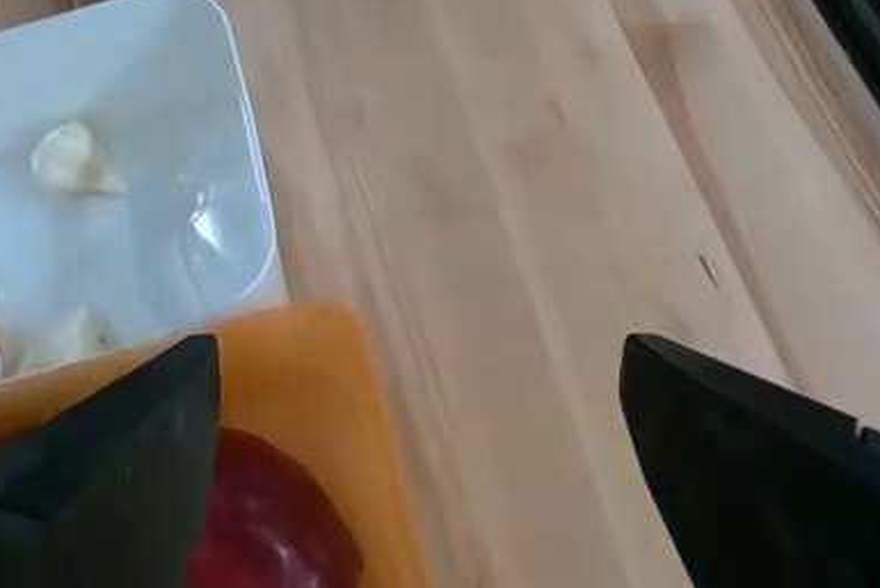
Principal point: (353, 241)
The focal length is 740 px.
[request] How is the whitish garlic bulb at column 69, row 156 positioned relative to the camera? Give its x, y, z in inches, where the axes are x right, y down, z forward.
[reply] (-5.2, -1.5, 12.8)
